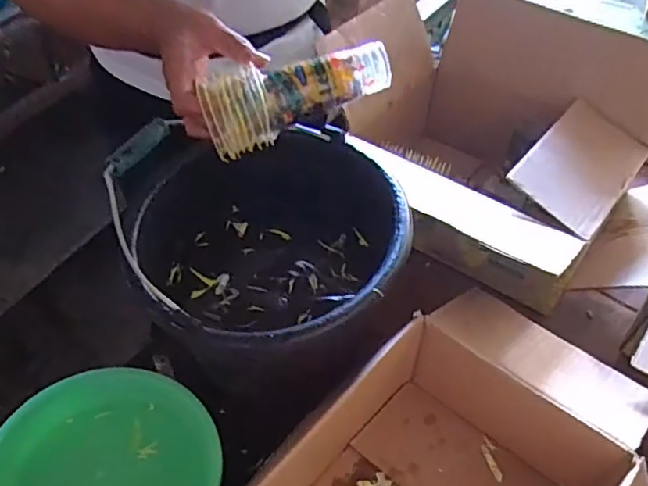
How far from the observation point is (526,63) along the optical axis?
2.937 ft

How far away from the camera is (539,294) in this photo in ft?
2.480

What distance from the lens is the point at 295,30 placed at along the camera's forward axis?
814 millimetres

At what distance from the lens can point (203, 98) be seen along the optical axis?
1.737 feet

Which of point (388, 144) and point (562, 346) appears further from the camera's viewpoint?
point (388, 144)

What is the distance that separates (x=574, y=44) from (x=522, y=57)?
0.068 metres

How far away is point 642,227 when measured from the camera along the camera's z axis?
2.516 feet

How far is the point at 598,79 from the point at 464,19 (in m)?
0.210

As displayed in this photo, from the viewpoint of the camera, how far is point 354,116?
0.833 meters

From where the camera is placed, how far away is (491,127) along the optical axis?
3.043ft

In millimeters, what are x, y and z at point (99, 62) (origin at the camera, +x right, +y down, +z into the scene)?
(-303, -235, 819)

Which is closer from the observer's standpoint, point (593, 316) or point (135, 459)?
point (135, 459)

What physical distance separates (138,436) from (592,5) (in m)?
1.224

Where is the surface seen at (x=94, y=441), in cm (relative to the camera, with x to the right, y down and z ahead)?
(-24.7, 21.4, 59.2)

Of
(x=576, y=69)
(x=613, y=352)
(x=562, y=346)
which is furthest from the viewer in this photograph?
(x=576, y=69)

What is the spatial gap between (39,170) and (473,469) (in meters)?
1.211

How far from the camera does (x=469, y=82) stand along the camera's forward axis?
0.931 metres

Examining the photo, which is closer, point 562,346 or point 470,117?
point 562,346

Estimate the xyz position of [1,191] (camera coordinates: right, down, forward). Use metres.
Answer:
(-0.751, -0.111, 1.362)

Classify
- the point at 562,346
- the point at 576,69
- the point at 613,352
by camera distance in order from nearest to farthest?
the point at 562,346, the point at 613,352, the point at 576,69

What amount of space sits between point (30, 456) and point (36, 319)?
0.915m

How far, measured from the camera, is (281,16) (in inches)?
29.39

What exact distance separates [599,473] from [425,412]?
190mm
